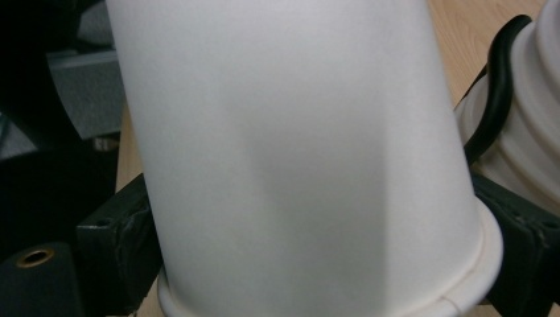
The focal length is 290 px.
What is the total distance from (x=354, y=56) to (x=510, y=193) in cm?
5.3

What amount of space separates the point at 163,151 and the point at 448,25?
1.173ft

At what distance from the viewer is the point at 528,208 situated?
0.209 ft

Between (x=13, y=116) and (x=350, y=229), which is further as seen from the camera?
(x=13, y=116)

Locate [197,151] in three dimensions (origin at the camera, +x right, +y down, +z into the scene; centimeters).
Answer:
(-1.5, -0.1, 5.4)

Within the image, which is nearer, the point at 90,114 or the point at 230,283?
the point at 230,283

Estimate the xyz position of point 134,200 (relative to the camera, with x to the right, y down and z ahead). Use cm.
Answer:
(-3.5, 1.0, 6.9)

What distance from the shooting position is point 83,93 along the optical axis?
1069 millimetres

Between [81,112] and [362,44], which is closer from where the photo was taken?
[362,44]

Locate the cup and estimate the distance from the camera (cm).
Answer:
(297, 144), 5.0 cm

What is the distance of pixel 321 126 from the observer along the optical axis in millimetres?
50

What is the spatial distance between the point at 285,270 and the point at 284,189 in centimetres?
1.6

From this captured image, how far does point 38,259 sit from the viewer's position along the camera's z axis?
57mm

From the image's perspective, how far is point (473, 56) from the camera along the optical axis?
28.6 centimetres

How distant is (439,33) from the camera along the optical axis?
304mm

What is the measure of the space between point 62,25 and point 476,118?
1.251 feet

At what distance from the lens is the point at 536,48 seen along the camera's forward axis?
0.089 metres

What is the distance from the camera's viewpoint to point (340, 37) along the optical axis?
0.167 feet
